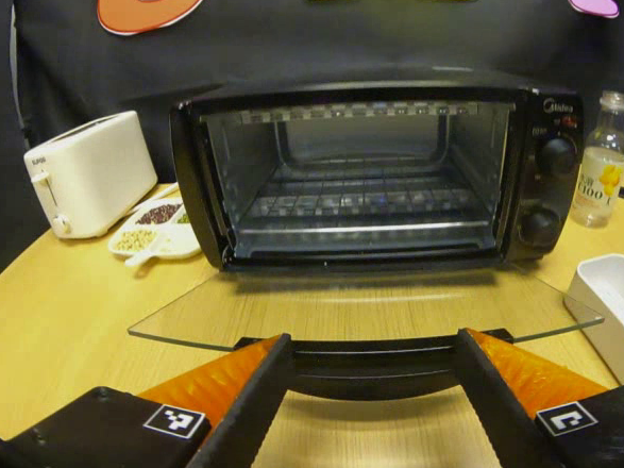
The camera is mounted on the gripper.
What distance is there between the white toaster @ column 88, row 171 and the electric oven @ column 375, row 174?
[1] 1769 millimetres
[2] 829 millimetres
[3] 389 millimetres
[3]
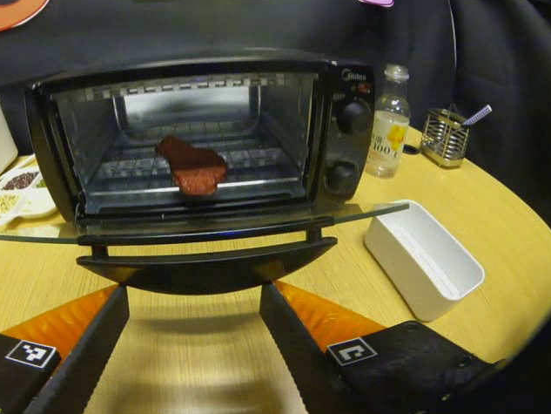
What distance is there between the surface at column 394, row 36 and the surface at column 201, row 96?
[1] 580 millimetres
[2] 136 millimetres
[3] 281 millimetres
[1]
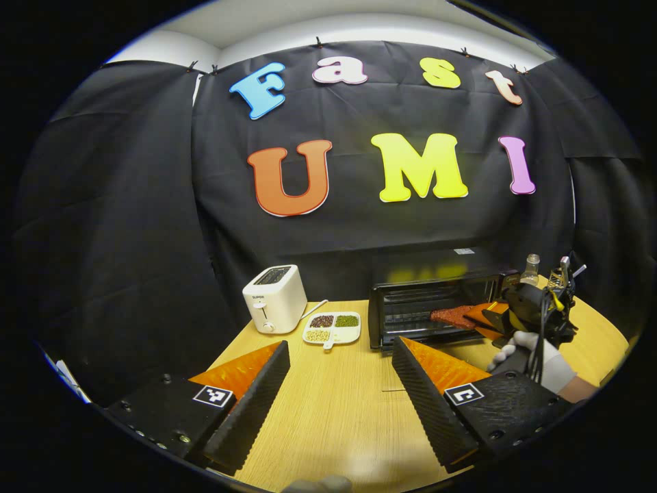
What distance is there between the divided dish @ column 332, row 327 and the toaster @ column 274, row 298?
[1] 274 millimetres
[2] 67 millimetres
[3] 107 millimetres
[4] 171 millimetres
[4]
